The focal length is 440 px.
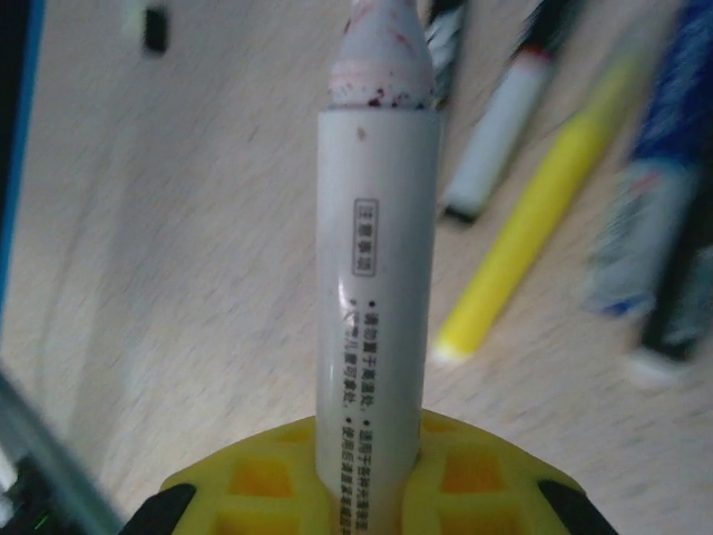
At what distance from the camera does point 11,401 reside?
49.0cm

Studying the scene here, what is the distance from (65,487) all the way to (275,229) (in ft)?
1.148

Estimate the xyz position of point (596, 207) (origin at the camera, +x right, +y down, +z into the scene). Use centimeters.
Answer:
(8.4, -2.3, 15.3)

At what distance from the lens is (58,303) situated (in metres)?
0.425

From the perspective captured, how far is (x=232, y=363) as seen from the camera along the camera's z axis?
26.6 centimetres

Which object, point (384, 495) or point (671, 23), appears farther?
point (671, 23)

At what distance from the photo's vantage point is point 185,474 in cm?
6.6

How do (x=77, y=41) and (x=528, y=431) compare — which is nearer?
(x=528, y=431)

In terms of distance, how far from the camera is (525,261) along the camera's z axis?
159mm

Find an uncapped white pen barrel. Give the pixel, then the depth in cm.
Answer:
(373,279), 5.7 cm

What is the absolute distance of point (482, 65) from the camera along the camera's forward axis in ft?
0.589

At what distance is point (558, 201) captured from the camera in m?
0.152

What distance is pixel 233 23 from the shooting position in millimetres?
278

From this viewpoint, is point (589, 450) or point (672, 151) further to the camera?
point (589, 450)

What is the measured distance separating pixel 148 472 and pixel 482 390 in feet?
0.874

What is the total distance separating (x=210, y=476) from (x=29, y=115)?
636mm

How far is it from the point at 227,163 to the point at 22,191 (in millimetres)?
376

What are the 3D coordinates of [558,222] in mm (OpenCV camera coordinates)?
(74, -18, 160)
